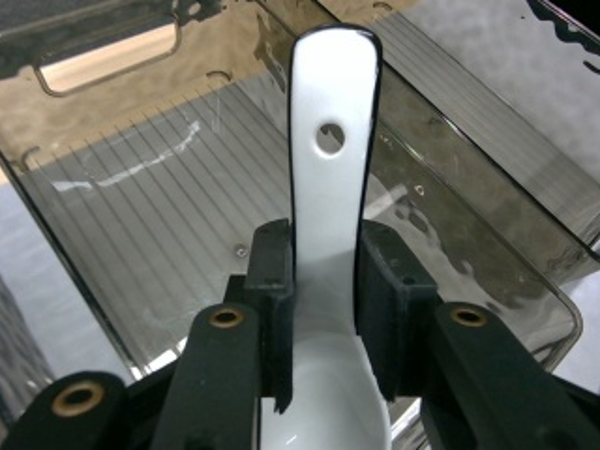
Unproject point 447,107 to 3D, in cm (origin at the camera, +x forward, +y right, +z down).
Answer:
(32.5, 11.6, -9.3)

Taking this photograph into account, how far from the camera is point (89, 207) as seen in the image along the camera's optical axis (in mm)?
229

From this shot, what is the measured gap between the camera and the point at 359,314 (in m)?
0.093

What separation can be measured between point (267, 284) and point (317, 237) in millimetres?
19

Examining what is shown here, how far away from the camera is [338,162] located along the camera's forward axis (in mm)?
88

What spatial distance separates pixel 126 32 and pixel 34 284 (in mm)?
145

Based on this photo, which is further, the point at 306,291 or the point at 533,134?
the point at 533,134

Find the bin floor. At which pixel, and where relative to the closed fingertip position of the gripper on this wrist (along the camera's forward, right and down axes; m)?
(164, 214), offset (0.123, -0.086, -0.014)

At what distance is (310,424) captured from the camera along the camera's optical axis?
0.094 metres

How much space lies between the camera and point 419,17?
361 millimetres

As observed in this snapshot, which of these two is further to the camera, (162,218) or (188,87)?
(188,87)

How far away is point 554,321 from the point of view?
0.177 meters

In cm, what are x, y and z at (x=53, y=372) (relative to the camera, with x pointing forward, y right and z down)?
(19.0, -11.8, 7.0)

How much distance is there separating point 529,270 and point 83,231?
0.738 feet

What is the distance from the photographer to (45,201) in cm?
22.5

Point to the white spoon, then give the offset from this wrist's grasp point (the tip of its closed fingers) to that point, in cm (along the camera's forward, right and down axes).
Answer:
(332,179), offset (-2.5, 0.1, -1.8)

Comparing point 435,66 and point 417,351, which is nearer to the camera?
point 417,351

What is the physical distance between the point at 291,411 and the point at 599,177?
32.4 centimetres

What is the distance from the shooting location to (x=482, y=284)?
20.5cm
